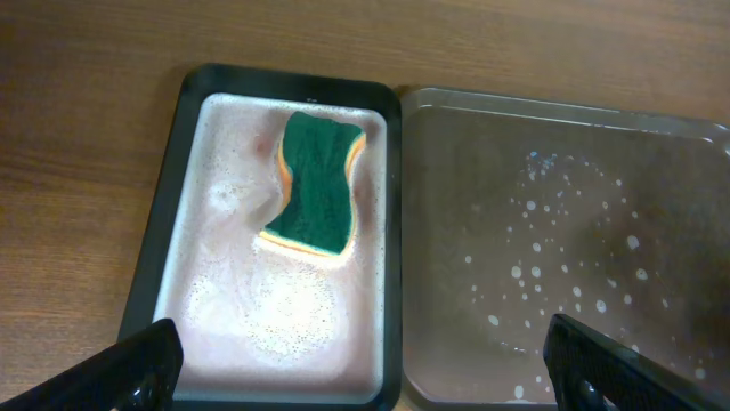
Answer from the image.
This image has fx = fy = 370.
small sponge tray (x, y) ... (171,171)
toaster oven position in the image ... No toaster oven in this image.
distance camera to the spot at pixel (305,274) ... 12 inches.
